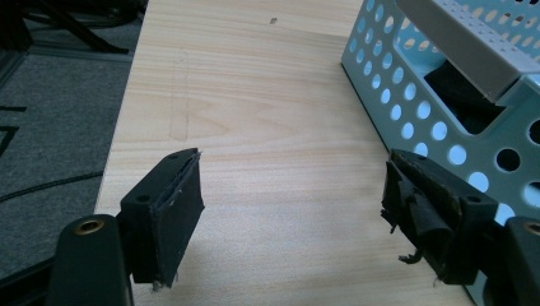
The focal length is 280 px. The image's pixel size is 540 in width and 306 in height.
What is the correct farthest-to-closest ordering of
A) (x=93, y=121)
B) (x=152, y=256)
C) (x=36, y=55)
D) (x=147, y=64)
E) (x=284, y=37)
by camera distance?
(x=36, y=55) → (x=93, y=121) → (x=284, y=37) → (x=147, y=64) → (x=152, y=256)

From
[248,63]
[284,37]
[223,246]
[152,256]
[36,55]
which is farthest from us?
[36,55]

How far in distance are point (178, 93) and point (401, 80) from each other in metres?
0.137

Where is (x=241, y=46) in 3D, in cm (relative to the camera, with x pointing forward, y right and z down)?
(22.7, -2.4, -8.8)

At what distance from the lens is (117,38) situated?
128.2 cm

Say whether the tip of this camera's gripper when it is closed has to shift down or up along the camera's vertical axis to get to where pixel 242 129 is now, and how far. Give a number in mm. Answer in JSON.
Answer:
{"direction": "up", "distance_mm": 22}

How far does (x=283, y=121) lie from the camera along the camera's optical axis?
17.9cm

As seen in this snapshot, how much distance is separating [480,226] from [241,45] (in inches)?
8.17

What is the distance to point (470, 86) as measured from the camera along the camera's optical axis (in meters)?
0.215

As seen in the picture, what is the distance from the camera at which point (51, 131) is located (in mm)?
929

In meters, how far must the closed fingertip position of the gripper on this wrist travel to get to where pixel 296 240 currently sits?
0.037

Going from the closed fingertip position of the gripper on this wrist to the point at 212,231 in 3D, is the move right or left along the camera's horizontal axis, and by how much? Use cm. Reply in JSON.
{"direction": "left", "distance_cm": 3.6}

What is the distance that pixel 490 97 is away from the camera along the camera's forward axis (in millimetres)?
100

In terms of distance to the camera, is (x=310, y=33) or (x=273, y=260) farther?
(x=310, y=33)

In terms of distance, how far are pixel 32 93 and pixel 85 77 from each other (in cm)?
18.9

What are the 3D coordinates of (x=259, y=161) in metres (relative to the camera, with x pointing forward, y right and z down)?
(0.154, -0.006, 0.004)

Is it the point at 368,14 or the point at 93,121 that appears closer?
the point at 368,14

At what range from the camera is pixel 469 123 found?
20.0cm

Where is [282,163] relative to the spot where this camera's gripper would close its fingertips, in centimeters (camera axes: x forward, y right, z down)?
(4.3, -0.3, -0.1)

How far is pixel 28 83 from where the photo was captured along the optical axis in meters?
1.040

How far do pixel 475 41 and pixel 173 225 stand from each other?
12.5cm

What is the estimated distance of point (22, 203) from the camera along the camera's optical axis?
2.519ft

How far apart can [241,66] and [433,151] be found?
141mm

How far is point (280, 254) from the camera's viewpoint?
123 mm

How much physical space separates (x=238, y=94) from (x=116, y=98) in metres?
1.081

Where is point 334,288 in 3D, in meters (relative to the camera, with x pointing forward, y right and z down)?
(0.119, 0.028, 0.058)
